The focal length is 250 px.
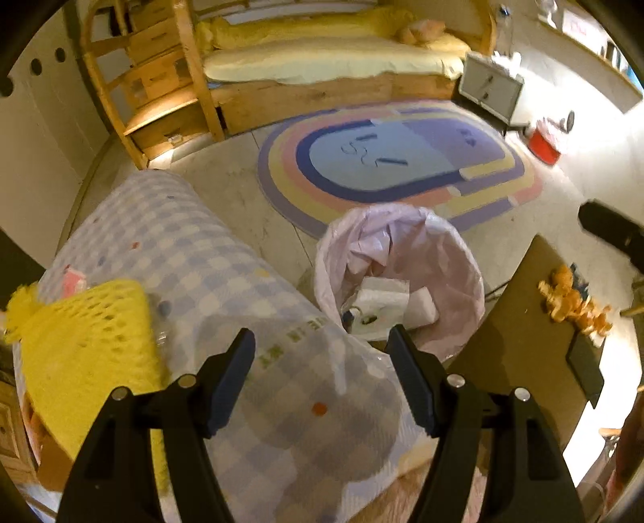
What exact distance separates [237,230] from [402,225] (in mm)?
536

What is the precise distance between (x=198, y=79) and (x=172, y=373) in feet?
3.823

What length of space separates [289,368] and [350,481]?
0.086 meters

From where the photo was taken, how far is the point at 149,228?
0.723 ft

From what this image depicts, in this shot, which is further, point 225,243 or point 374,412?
point 225,243

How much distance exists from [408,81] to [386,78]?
168 mm

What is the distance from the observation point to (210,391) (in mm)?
70

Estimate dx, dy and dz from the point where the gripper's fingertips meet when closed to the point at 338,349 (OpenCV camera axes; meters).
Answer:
(0.013, 0.021, 0.042)

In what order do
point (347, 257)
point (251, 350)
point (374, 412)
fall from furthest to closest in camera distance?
point (347, 257) > point (374, 412) > point (251, 350)

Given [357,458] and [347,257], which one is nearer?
[357,458]

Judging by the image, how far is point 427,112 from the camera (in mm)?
1131

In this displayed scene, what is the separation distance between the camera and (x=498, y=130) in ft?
3.562

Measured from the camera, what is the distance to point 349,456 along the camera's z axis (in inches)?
4.73

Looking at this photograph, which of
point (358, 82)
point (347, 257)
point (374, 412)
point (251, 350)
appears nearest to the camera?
point (251, 350)

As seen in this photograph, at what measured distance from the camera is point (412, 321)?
455 mm

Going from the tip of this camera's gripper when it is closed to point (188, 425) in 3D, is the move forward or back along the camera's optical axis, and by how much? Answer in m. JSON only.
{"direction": "back", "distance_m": 0.078}

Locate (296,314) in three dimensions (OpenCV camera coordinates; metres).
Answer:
(-0.019, 0.032, 0.186)

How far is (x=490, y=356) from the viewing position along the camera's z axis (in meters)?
0.257

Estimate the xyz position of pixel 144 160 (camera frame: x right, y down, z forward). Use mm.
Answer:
(-958, -606, 986)

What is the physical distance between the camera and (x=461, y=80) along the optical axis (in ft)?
3.501

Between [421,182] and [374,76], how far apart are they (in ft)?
2.411

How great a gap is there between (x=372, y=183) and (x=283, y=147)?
43.2 centimetres

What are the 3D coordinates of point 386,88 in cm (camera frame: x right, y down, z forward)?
(36.6, -103.9, 108.2)

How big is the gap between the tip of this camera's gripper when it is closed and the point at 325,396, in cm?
4.5

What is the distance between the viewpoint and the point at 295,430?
0.427 feet

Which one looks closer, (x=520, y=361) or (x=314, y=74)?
(x=520, y=361)

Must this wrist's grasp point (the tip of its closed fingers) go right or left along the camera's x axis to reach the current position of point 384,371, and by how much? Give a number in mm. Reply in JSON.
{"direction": "right", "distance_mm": 48}
